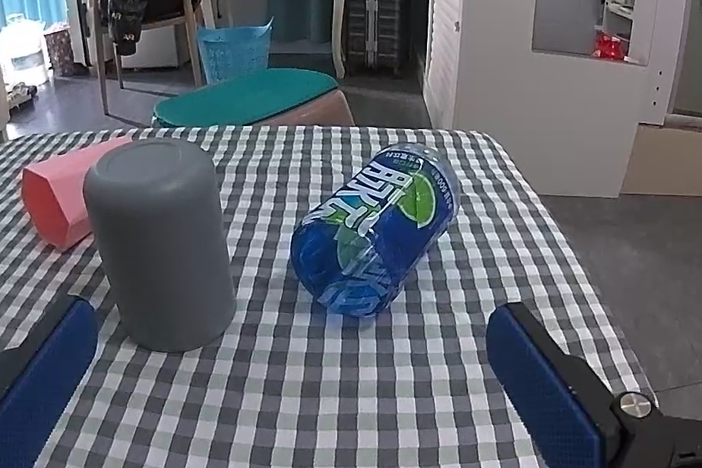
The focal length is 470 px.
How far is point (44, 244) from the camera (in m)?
0.334
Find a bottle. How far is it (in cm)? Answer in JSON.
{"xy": [355, 251], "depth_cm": 24.2}
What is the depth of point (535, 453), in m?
0.171
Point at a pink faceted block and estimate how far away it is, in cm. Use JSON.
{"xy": [51, 185], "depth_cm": 30.1}
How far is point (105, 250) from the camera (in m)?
0.223
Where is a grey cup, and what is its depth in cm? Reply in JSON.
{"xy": [152, 192], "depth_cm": 20.8}
